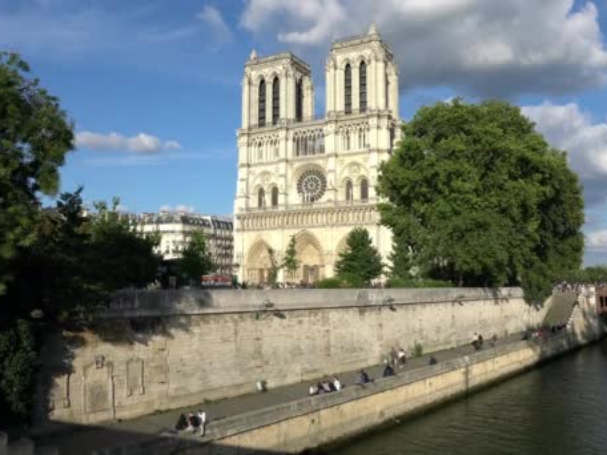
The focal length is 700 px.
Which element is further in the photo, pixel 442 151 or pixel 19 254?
pixel 442 151

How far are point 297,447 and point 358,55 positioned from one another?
58.4 metres

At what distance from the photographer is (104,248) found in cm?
2736

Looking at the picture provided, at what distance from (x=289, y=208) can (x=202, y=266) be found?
23.2m

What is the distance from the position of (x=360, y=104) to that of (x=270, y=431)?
2238 inches

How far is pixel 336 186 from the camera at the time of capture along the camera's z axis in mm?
69226

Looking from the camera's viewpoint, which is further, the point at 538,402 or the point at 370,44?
the point at 370,44

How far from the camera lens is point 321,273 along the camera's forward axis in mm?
69316

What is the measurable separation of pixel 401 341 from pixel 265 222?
4278 centimetres

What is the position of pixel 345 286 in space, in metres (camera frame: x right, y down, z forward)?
(2.09, 2.96, 34.94)

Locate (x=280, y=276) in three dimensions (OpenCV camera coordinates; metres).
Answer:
(-2.39, 4.98, 71.53)

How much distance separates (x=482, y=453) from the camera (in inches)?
783

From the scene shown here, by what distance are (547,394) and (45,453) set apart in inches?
864

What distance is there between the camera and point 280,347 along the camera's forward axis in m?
23.1

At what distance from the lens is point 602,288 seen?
192ft

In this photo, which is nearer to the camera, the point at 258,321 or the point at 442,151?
the point at 258,321

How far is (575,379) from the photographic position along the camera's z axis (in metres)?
32.7

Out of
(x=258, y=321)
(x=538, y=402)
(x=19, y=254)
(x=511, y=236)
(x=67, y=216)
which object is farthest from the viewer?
(x=511, y=236)

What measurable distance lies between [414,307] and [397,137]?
131 ft

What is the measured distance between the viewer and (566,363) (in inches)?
1514

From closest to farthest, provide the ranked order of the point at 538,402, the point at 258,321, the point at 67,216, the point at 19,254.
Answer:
the point at 19,254 < the point at 67,216 < the point at 258,321 < the point at 538,402

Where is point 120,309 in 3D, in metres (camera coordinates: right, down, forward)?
(-4.65, 2.08, 17.62)

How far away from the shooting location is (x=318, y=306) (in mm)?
25381
